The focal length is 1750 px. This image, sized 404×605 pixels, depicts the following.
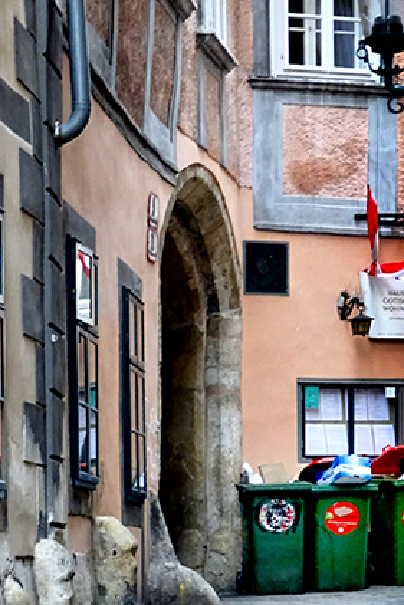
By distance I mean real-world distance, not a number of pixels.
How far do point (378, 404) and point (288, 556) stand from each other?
2.87 meters

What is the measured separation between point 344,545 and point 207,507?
5.49ft

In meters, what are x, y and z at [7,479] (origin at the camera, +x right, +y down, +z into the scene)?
(-0.91, 0.83, 8.21)

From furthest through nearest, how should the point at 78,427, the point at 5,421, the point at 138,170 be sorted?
the point at 138,170, the point at 78,427, the point at 5,421

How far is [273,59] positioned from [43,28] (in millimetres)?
8031

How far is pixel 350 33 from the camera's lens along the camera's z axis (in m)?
17.6

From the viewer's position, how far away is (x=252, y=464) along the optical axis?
1675 cm

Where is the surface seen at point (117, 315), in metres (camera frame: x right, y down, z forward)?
(-0.58, 0.09, 11.89)

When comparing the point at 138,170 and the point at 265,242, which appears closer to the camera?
the point at 138,170

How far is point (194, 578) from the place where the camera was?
12931 millimetres

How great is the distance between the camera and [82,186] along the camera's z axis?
10.6 metres

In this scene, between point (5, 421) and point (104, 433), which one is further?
point (104, 433)

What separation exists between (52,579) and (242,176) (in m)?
8.88

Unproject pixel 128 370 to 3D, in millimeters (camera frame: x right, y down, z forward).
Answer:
(-511, 470, 12180)

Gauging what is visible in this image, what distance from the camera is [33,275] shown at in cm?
904

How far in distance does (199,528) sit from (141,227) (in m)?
3.90

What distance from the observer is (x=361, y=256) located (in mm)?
17421

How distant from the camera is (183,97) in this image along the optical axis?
48.2ft

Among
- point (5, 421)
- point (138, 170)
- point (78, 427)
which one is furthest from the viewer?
point (138, 170)

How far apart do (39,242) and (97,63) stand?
7.18 feet

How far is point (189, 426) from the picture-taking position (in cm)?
1653

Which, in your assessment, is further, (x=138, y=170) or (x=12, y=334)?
(x=138, y=170)

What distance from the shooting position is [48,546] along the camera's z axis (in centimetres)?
872
